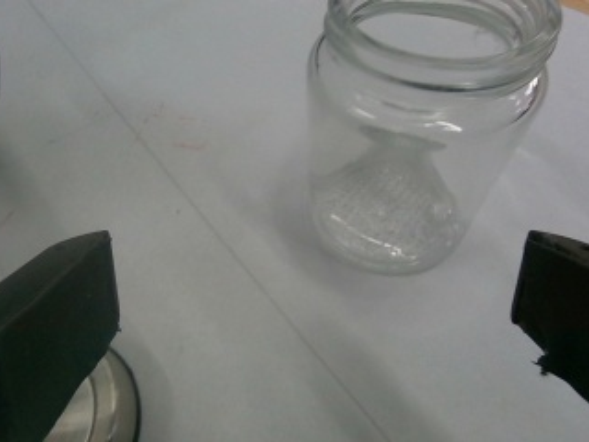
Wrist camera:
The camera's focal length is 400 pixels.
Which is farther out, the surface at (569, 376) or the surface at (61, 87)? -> The surface at (61, 87)
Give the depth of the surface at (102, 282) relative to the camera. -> ~80 mm
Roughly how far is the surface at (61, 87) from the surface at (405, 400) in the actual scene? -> ~271 mm
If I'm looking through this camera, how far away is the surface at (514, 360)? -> ~157 mm
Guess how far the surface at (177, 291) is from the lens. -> ~176 mm
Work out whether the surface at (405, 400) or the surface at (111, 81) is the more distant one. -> The surface at (111, 81)
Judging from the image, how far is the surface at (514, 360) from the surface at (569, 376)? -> ~86 mm
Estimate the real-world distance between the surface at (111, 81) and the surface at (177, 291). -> ~164 mm
